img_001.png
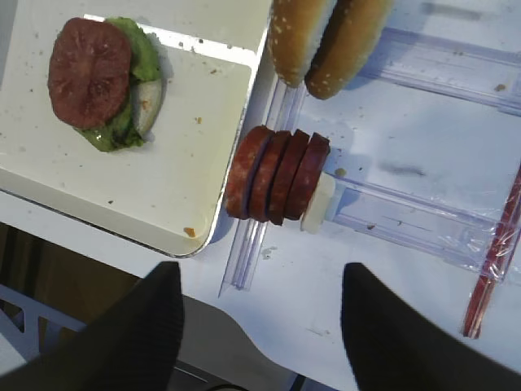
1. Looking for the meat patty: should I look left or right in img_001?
left
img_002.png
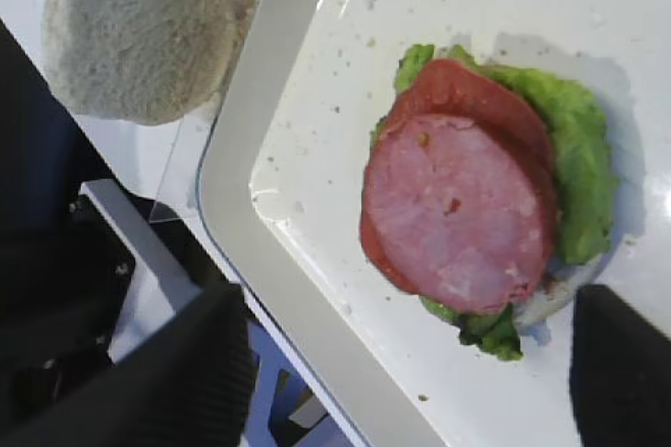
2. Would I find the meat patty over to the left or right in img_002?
right
